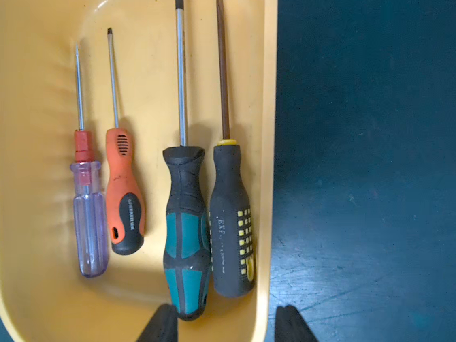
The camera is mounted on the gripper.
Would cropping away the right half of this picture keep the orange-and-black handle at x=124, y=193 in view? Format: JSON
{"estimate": "yes"}

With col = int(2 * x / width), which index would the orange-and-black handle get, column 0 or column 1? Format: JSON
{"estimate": "column 0"}

